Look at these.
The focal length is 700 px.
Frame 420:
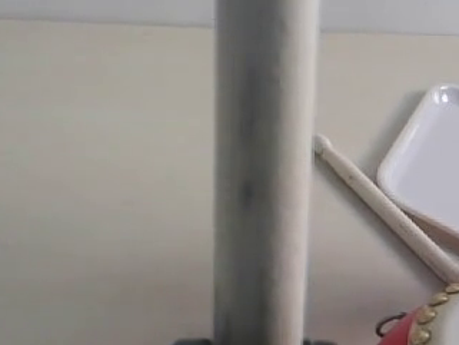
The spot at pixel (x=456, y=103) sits 645 mm from the camera.
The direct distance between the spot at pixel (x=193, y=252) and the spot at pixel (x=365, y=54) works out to 317 mm.
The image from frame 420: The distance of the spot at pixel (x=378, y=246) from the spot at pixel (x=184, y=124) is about 175 mm.
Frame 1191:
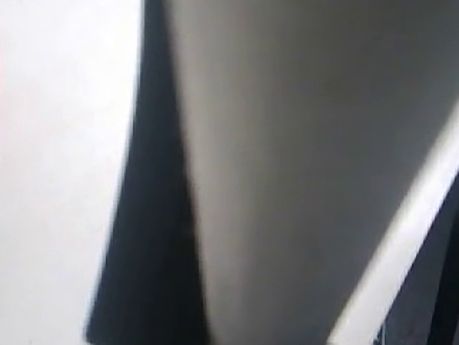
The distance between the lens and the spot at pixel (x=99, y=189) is 339 mm.
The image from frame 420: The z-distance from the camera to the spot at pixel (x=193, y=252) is 455 mm.
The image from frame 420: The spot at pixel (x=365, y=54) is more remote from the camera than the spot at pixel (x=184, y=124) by 131 mm.
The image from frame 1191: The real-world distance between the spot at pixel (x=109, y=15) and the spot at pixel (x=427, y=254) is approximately 232 mm.
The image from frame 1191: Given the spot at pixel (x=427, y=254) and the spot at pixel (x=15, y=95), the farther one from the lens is the spot at pixel (x=427, y=254).
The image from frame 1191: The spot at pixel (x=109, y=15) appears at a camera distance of 409 mm.
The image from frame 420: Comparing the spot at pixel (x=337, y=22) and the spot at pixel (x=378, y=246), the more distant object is the spot at pixel (x=337, y=22).
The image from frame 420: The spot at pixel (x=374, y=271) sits 473 mm from the camera.
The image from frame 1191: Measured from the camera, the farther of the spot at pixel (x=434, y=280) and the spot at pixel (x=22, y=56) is the spot at pixel (x=434, y=280).
